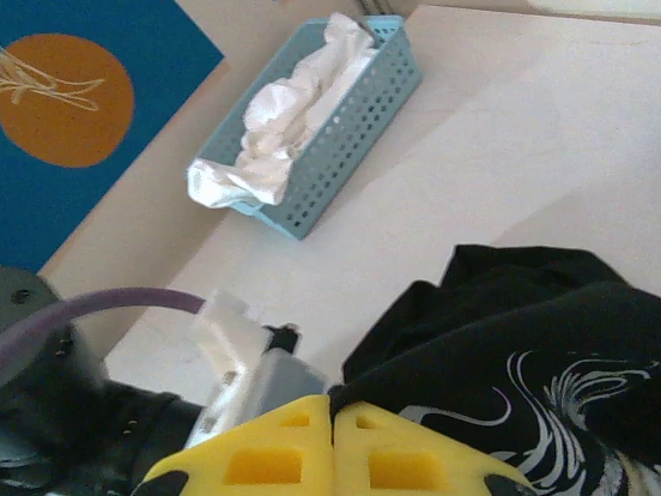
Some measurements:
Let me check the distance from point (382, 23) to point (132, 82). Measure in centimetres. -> Roughly 33.0 cm in a straight line.
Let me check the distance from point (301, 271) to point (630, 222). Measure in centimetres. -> Roughly 32.6 cm in a straight line.
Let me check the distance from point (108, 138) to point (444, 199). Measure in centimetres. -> Roughly 44.6 cm in a straight line.
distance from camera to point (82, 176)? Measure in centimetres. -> Point (82, 176) sits about 62.4 cm away.
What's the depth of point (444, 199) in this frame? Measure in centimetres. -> Around 48.2 cm.
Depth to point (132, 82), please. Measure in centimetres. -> I'd estimate 61.4 cm.
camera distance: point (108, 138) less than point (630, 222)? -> No.
